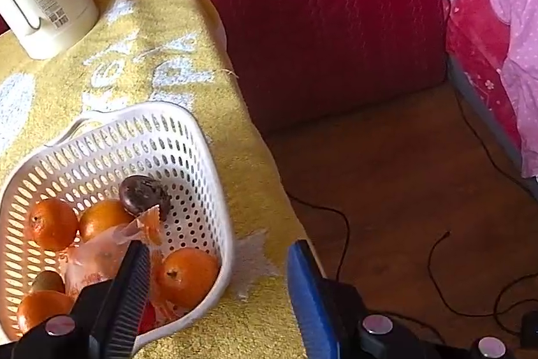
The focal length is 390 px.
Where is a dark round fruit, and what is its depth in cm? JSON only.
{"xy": [139, 191], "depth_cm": 28.1}
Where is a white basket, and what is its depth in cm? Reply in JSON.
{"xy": [157, 139], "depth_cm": 29.4}
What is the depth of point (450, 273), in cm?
81.0
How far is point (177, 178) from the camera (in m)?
0.309
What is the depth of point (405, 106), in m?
1.144
